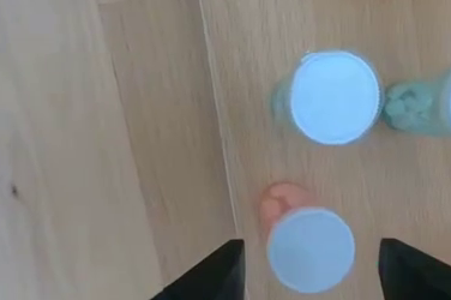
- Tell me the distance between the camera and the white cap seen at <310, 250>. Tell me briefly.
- Maybe 11.3 centimetres.
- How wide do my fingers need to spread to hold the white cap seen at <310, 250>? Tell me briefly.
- 2.6 centimetres
